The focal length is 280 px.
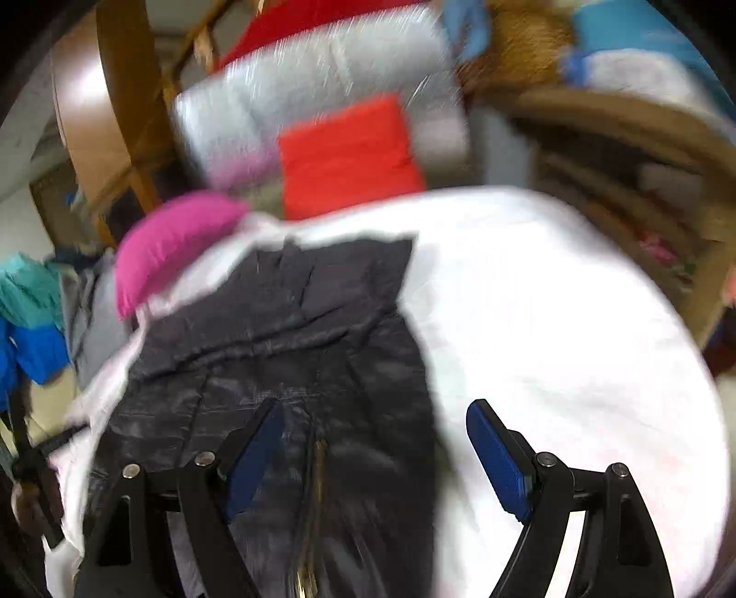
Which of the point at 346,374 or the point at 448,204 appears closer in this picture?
the point at 346,374

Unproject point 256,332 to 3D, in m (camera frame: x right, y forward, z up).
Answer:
(-0.141, 0.326, -0.010)

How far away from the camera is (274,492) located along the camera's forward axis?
0.19 metres

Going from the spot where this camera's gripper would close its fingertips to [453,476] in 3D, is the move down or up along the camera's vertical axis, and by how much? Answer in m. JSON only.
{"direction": "down", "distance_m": 0.079}

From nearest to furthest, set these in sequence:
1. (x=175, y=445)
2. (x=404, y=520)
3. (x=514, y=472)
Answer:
(x=514, y=472)
(x=404, y=520)
(x=175, y=445)

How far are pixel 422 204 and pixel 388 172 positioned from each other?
0.17m

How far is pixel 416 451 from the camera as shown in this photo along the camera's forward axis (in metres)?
0.18

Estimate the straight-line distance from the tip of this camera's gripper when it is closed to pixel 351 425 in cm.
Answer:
10.1

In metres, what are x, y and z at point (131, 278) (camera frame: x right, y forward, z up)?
(-0.525, 0.445, 0.099)

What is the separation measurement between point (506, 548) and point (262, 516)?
18.2 centimetres

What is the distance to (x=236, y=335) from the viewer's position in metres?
0.33

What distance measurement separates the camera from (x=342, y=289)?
0.35m

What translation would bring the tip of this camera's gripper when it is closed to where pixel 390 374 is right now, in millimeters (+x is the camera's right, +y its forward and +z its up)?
(14, 109, -6)

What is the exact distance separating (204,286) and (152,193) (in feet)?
1.76

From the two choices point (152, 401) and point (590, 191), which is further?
point (590, 191)

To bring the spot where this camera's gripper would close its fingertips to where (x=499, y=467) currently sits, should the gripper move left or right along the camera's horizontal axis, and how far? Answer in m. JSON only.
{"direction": "right", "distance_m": 0.039}

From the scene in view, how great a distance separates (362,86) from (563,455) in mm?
966

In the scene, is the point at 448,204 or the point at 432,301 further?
the point at 448,204

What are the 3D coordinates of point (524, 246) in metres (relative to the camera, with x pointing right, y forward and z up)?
(0.224, 0.365, 0.115)

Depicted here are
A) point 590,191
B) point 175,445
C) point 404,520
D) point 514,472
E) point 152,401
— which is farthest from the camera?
point 590,191

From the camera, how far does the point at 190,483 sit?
55 millimetres

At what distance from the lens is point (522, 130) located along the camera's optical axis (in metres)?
0.67

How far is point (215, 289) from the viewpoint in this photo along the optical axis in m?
0.51

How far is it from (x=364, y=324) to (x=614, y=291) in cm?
32.1

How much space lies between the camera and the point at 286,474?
20.0 cm

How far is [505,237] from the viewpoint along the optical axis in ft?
1.29
